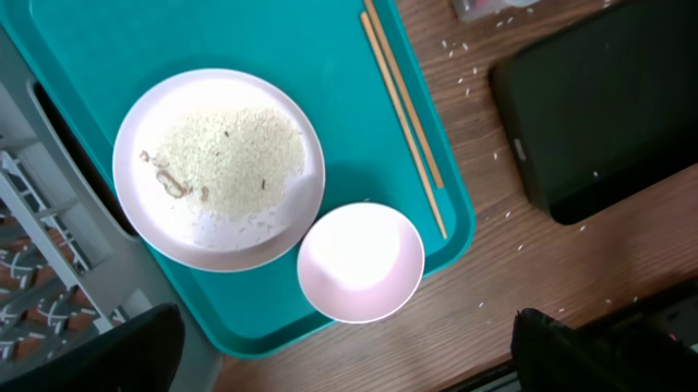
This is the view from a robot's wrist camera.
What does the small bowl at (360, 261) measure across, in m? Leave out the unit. 0.118
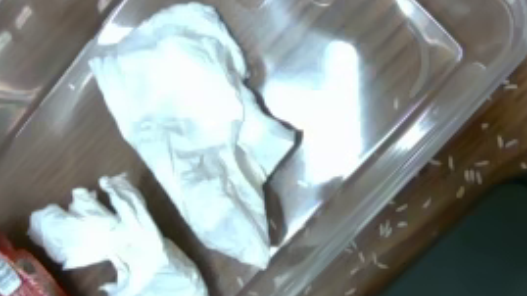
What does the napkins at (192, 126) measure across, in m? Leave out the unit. 0.066
